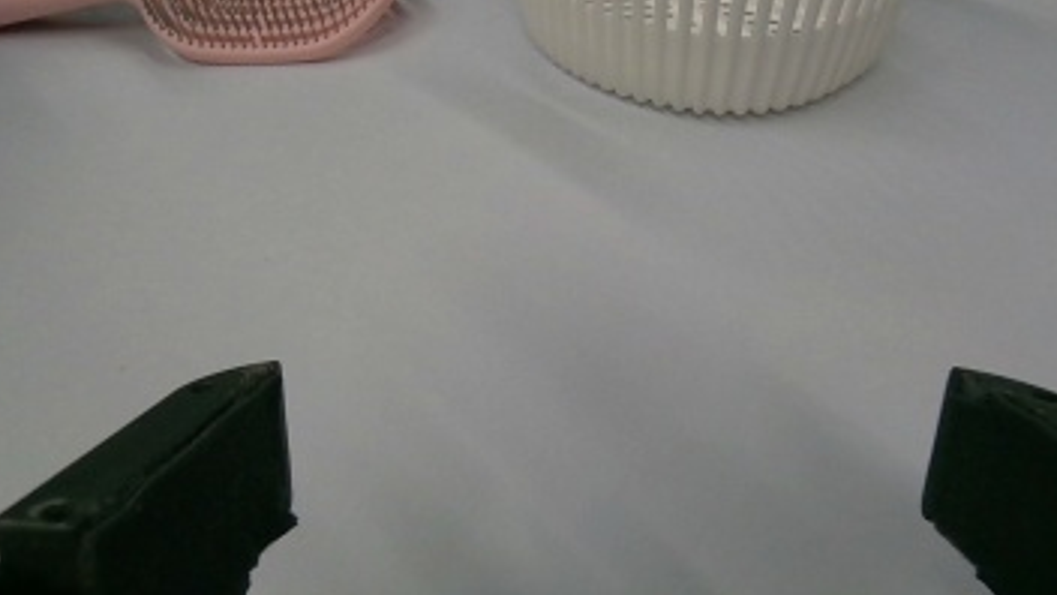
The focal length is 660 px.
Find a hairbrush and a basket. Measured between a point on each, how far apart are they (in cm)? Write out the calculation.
Hairbrush: pixel (223, 16), depth ≈ 28.9 cm
Basket: pixel (719, 43), depth ≈ 20.7 cm
Offset in the image plane ≈ 20.4 cm
Depth offset = 28.9 − 20.7 = 8.2 cm
Distance = √(offset in the image plane² + depth offset²) = √(20.4² + 8.2²) = 22.0 cm
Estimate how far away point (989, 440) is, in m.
0.076
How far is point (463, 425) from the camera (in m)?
0.161
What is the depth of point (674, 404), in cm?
16.0
